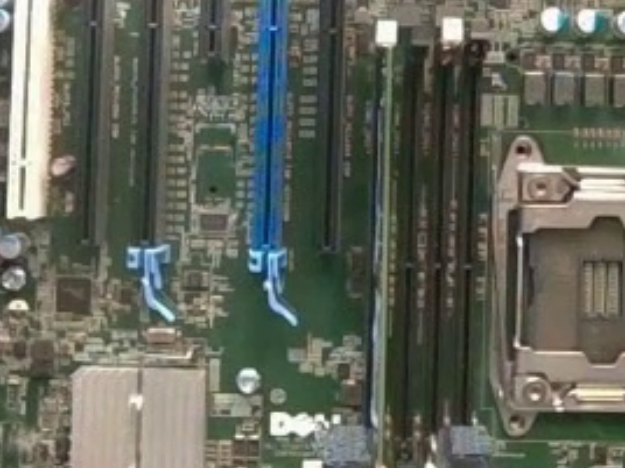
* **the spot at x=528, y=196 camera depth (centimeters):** 31.5
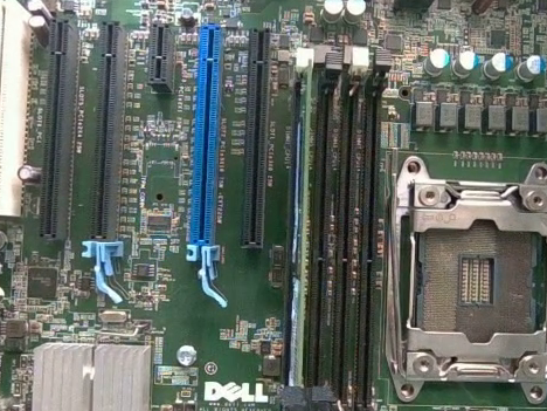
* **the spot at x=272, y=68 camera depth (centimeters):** 20.2
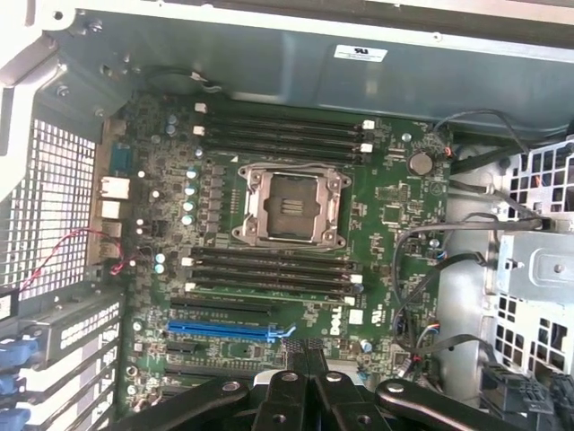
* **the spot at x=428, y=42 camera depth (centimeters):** 17.9
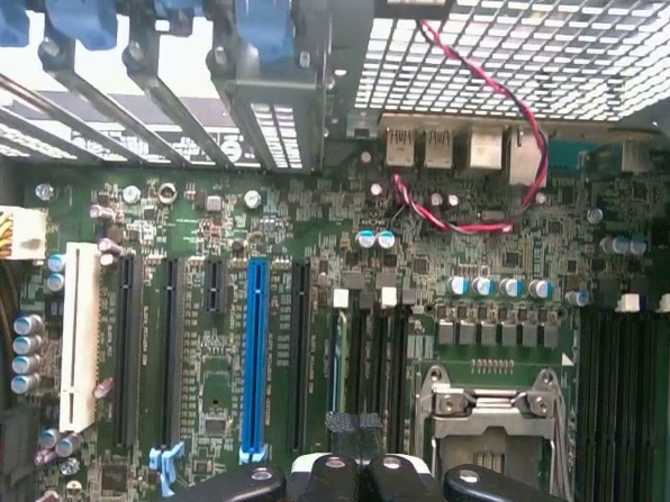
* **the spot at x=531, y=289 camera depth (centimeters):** 22.0
